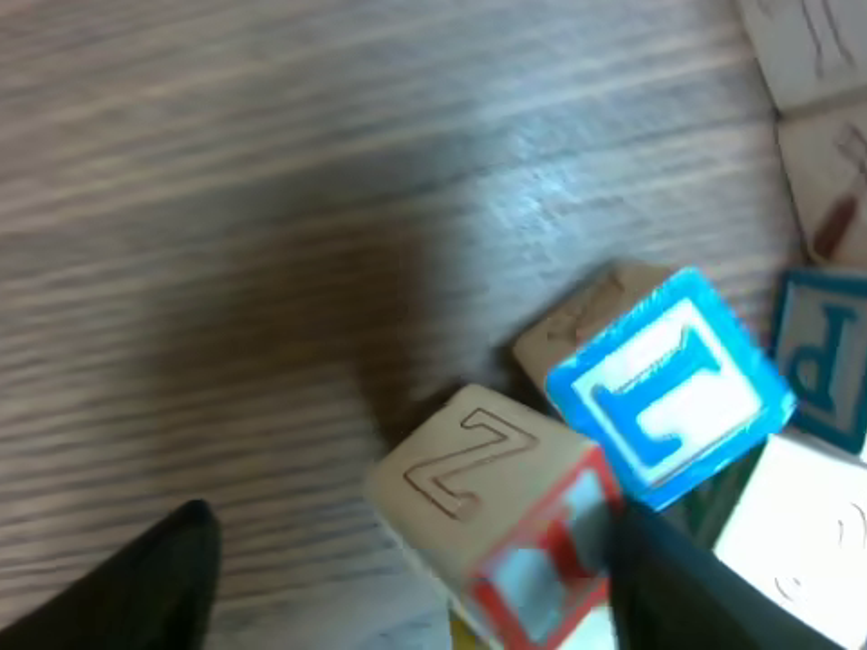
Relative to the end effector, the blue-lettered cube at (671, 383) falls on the right.
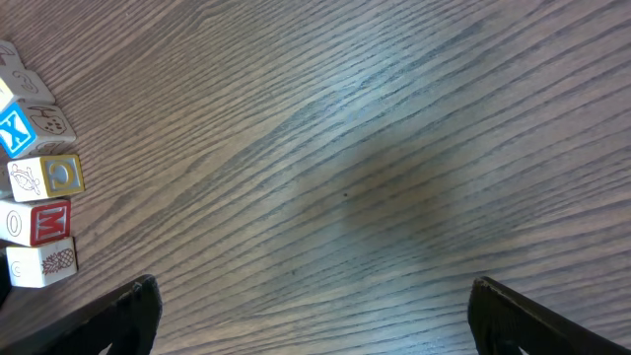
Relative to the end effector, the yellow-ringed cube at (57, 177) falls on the left.
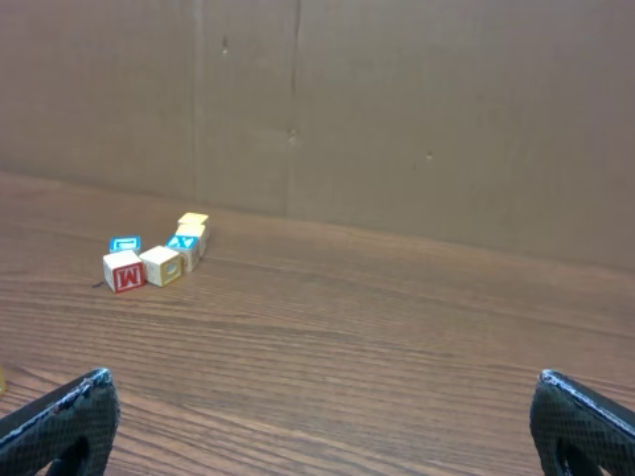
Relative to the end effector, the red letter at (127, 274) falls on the left.
